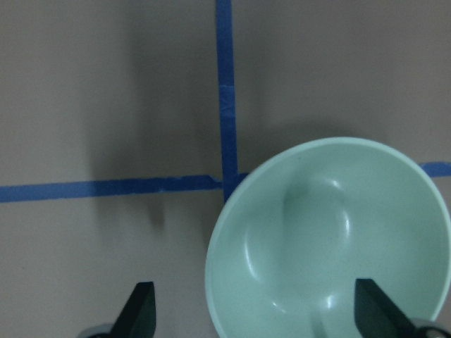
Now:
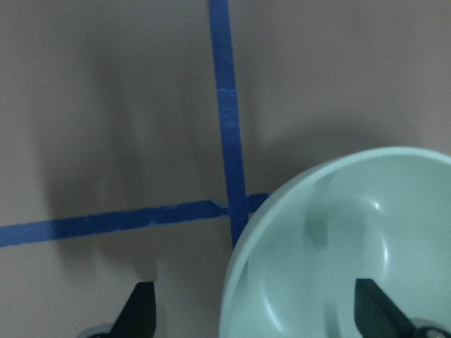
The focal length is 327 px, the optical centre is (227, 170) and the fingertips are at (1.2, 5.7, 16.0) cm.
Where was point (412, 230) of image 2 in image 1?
[372, 210]
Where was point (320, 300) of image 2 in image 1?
[293, 263]
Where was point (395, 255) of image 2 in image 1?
[357, 230]
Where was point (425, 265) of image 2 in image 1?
[382, 241]
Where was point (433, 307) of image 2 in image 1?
[389, 278]
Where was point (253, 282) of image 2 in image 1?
[238, 244]
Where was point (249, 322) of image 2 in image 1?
[234, 277]
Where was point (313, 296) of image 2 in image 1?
[287, 259]
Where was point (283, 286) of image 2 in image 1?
[264, 249]
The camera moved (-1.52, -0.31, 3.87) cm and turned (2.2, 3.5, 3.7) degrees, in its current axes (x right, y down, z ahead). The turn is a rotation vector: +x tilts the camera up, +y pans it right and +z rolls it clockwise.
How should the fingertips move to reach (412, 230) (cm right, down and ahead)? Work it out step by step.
Match in image 1: (372, 210)
Lens distortion: small
Without the rotation = (372, 210) rotated by (-2.2, -3.5, -3.7) degrees = (352, 213)
Parallax in x = 352 - 412 = -60 px
Pixels from centre = 352 - 227 = 125 px
Depth = (focal length · move right - pixels from centre · move ahead) / parallax = (327 · (-1.52) - 125 · 3.87) / (-60) = (-497.04 - 483.75) / (-60) = -980.79 / (-60) = 16.3 cm
Right of the camera = (x - centre x) · depth / focal length = (412 - 227) · 16.3 / 327 = 9.2 cm
Down from the camera = (y - centre y) · depth / focal length = (230 - 170) · 16.3 / 327 = 3.0 cm
From the fingertips = (right, down, depth) - fingertips = (9.2, 3.0, 16.3) - (1.2, 5.7, 16.0) = (8.0, -2.7, 0.3) cm
Would closing now pinch that exact spot? no
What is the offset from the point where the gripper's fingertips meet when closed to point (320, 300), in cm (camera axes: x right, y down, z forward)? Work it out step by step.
Match in image 1: (293, 263)
Lens distortion: small
Without the rotation = (293, 263) rotated by (-2.2, -3.5, -3.7) degrees = (279, 272)
Parallax in x = 279 - 320 = -41 px
Pixels from centre = 279 - 227 = 52 px
Depth = (focal length · move right - pixels from centre · move ahead) / parallax = (327 · (-1.52) - 52 · 3.87) / (-41) = (-497.04 - 201.24) / (-41) = -698.28 / (-41) = 17.0 cm
Right of the camera = (x - centre x) · depth / focal length = (320 - 227) · 17.0 / 327 = 4.8 cm
Down from the camera = (y - centre y) · depth / focal length = (300 - 170) · 17.0 / 327 = 6.8 cm
From the fingertips = (right, down, depth) - fingertips = (4.8, 6.8, 17.0) - (1.2, 5.7, 16.0) = (3.6, 1.1, 1.0) cm
Would closing now pinch that exact spot? maybe
